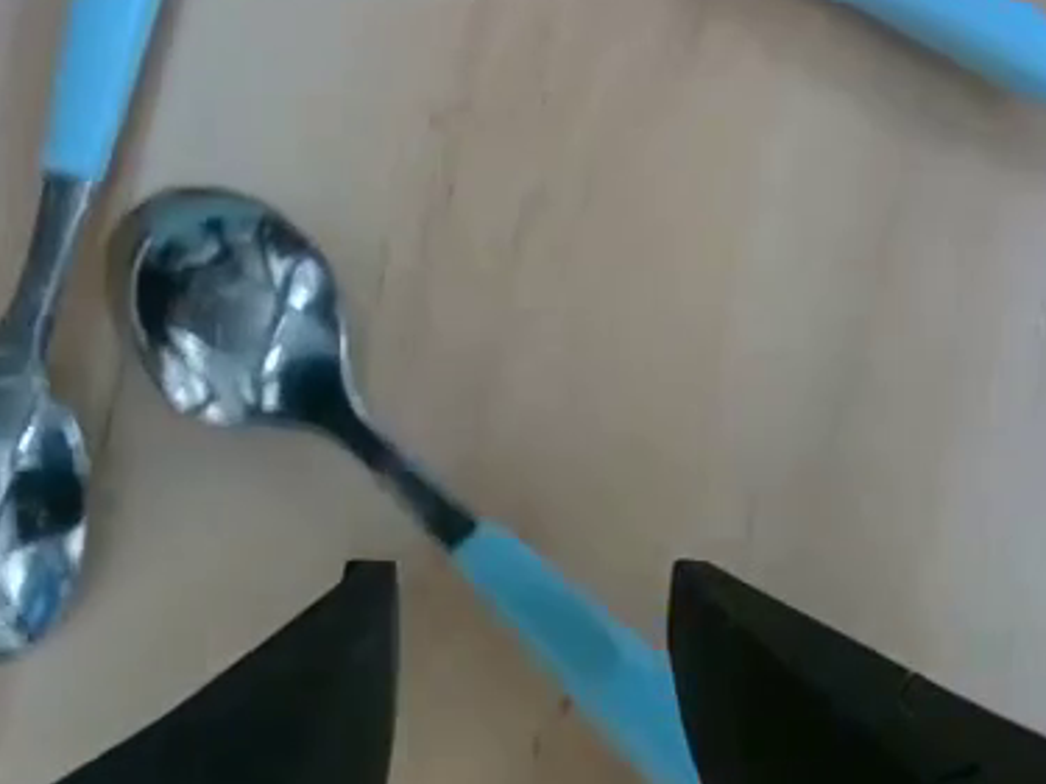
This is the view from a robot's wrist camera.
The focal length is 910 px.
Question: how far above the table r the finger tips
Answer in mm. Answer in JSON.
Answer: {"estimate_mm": 17}

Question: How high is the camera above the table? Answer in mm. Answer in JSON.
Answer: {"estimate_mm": 128}

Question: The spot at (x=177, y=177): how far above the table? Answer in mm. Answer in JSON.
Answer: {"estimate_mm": 0}

